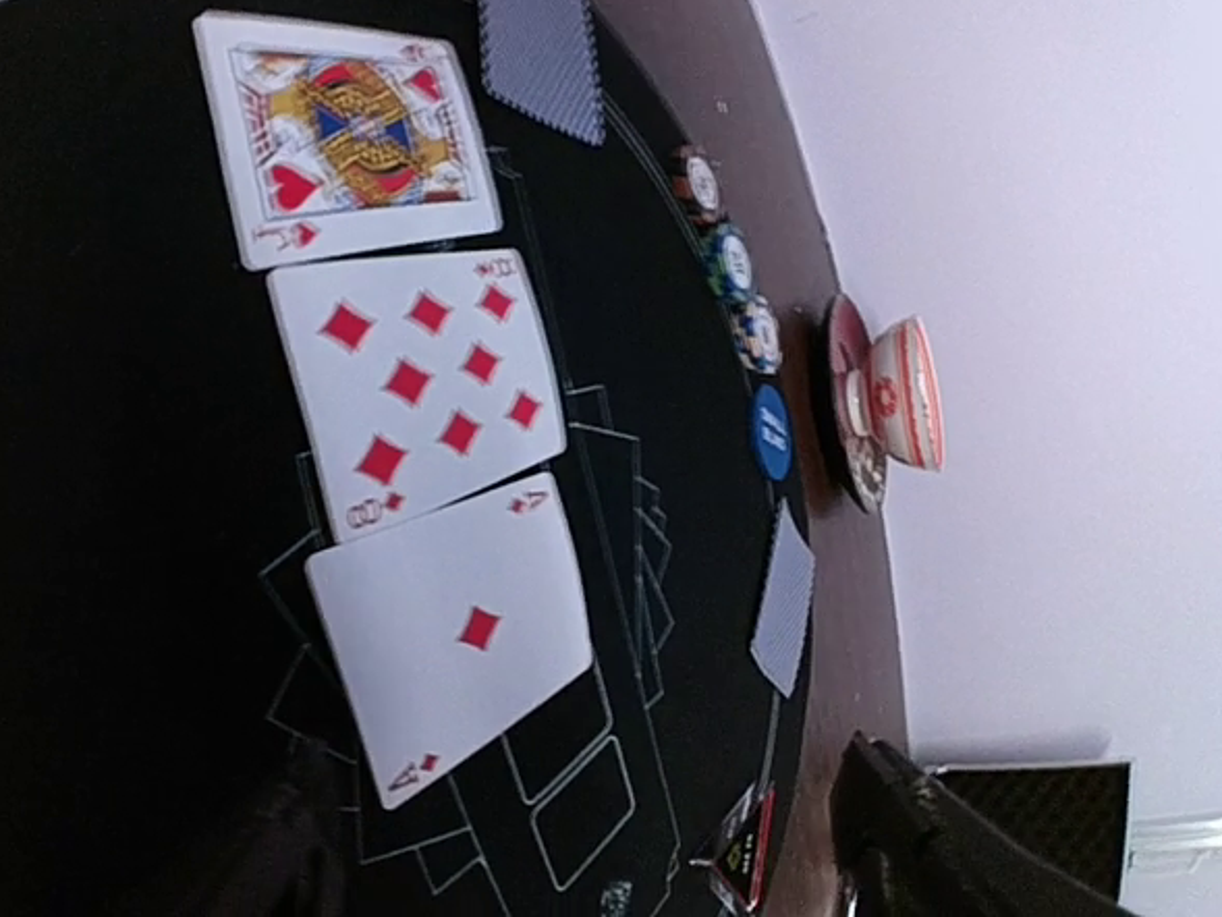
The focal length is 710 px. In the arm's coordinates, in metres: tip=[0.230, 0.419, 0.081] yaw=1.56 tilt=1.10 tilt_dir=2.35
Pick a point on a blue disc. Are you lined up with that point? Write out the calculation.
Blue disc: at (772, 440)
Spot straight below the gripper: (332, 729)
Offset right in the image ≈ 0.245 m
Offset up in the image ≈ 0.107 m
Image right, in the arm's axes = (cos(yaw), sin(yaw)) = (cos(1.56), sin(1.56)) = (0.011, 1.000)
Image up, in the arm's axes = (-sin(yaw), cos(yaw)) = (-1.000, 0.011)
Move = offset right × image right + offset up × image up = 0.245 × (0.011, 1.000) + 0.107 × (-1.000, 0.011) = (-0.104, 0.246) m
Target = tip + move = (0.230, 0.419) + (-0.104, 0.246) = (0.126, 0.665) m
Length of the move = √((-0.104)² + 0.246²) = 0.267 m
Lined up (within 0.02 m)? 0.267 ≥ 0.02, so no
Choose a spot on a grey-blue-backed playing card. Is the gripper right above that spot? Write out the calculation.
Grey-blue-backed playing card: at (787, 596)
Spot straight below the gripper: (332, 729)
Offset right in the image ≈ 0.265 m
Offset up in the image ≈ 0.029 m
Image right, in the arm's axes = (cos(yaw), sin(yaw)) = (cos(1.56), sin(1.56)) = (0.011, 1.000)
Image up, in the arm's axes = (-sin(yaw), cos(yaw)) = (-1.000, 0.011)
Move = offset right × image right + offset up × image up = 0.265 × (0.011, 1.000) + 0.029 × (-1.000, 0.011) = (-0.026, 0.265) m
Target = tip + move = (0.230, 0.419) + (-0.026, 0.265) = (0.204, 0.684) m
Length of the move = √((-0.026)² + 0.265²) = 0.266 m
Lined up (within 0.02 m)? 0.266 ≥ 0.02, so no
